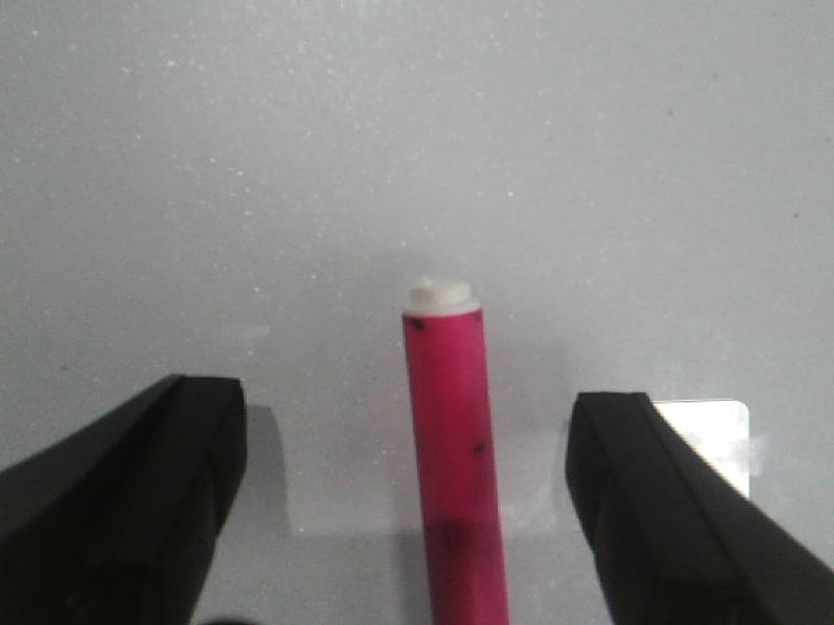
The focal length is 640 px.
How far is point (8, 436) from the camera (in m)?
0.136
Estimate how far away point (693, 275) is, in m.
0.137
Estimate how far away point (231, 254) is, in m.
0.135
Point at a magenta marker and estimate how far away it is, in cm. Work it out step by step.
Pixel: (445, 318)
Edge pixels: (417, 455), (492, 449)
Size in the image = √((492 − 417)² + (455 − 449)²) = 75 px
Physical size ≈ 1.5 cm
Depth = focal length × physical size / size in the image = 640 × 1.5 / 75 = 12.8 cm
